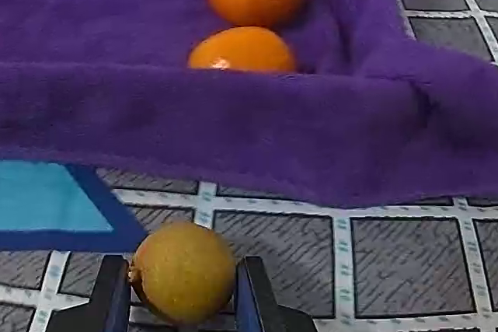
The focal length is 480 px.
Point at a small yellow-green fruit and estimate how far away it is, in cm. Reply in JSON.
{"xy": [185, 271], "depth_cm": 10.9}
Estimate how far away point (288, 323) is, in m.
0.090
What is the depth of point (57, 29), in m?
0.216
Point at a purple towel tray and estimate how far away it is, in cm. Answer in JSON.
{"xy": [95, 103], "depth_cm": 14.5}
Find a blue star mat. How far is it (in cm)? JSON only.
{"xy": [18, 204], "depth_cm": 15.6}
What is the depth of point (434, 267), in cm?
12.6
